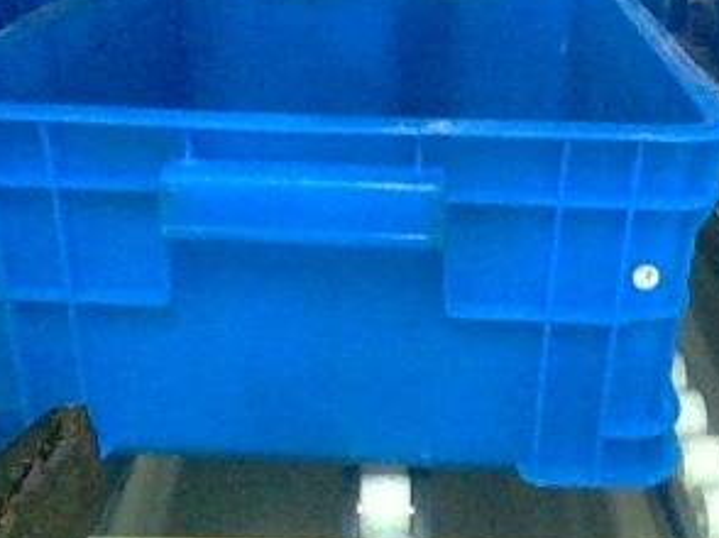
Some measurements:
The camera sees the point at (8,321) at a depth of 39.5 cm.
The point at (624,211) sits 35.6 cm from the camera.
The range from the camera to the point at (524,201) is 35.3 cm.
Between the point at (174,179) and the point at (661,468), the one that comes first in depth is the point at (174,179).
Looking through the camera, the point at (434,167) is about 35.1 cm away.
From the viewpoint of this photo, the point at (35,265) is 38.5 cm away.
